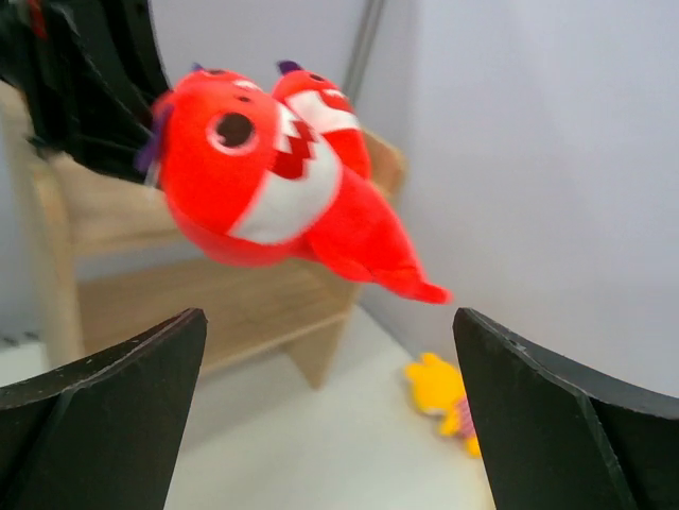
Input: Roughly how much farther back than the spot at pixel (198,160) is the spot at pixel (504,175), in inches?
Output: 20.1 inches
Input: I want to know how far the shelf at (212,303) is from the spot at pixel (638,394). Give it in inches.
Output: 22.8 inches
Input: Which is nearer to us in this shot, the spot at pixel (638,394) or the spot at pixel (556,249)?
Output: The spot at pixel (638,394)
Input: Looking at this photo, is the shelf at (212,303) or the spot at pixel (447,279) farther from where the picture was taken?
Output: The spot at pixel (447,279)
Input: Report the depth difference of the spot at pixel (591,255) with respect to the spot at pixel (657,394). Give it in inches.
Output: 22.5 inches
